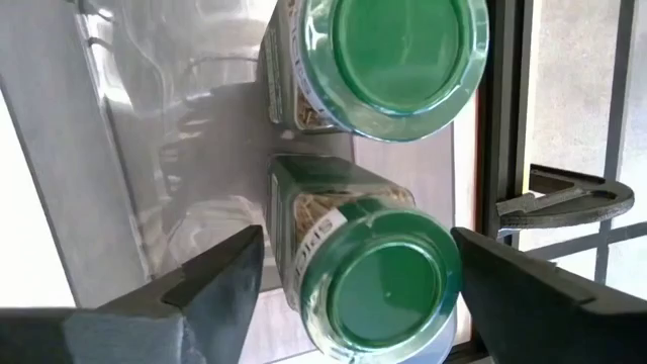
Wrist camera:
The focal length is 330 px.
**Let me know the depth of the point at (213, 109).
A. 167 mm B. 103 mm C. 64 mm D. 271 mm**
A.

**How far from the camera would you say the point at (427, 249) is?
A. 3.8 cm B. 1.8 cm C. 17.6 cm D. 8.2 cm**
D.

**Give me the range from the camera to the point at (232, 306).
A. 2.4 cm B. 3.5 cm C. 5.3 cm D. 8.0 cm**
D.

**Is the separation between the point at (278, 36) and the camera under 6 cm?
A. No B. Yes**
A.

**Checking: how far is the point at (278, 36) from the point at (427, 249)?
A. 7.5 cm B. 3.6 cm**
A.

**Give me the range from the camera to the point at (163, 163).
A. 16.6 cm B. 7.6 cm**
A.

